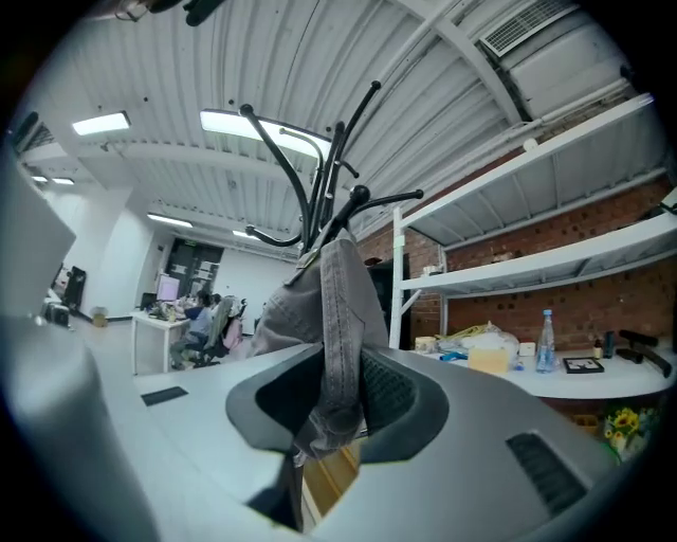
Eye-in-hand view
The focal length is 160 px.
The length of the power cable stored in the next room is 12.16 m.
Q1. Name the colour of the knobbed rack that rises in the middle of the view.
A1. The rack is black.

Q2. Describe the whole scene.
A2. This is a wide fisheye view of an indoor workspace with a white corrugated ceiling and bright rectangular lights. A black rack with knobbed arms stands in the middle, with white shelves holding assorted items against a brick wall on the right. On the left, someone is sitting near a white desk in the background.

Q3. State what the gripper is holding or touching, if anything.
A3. A grey fabric item, which looks like a garment or bag, is between the gripper's dark jaws.

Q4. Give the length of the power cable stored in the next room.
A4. The power cable is 12.16 m long.

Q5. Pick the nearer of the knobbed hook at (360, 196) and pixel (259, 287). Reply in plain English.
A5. The knobbed hook at (360, 196), it seems.

